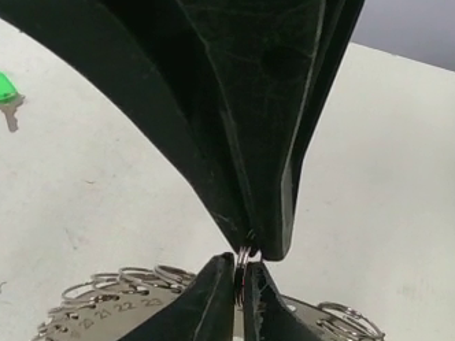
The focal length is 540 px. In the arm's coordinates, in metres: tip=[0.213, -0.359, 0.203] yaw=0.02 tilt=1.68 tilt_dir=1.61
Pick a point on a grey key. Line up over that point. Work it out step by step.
Grey key: pixel (10, 106)
Going straight down, the gripper lands at: (238, 270)
Offset right in the image ≈ -0.195 m
Offset up in the image ≈ 0.299 m
Image right, in the arm's axes = (cos(yaw), sin(yaw)) = (cos(0.02), sin(0.02)) = (1.000, 0.020)
Image up, in the arm's axes = (-sin(yaw), cos(yaw)) = (-0.020, 1.000)
Move = offset right × image right + offset up × image up = -0.195 × (1.000, 0.020) + 0.299 × (-0.020, 1.000) = (-0.201, 0.295) m
New position = tip + move = (0.213, -0.359) + (-0.201, 0.295) = (0.012, -0.064) m
Distance to move = √((-0.201)² + 0.295²) = 0.357 m
Already lined up (within 0.02 m)? 0.357 ≥ 0.02, so no
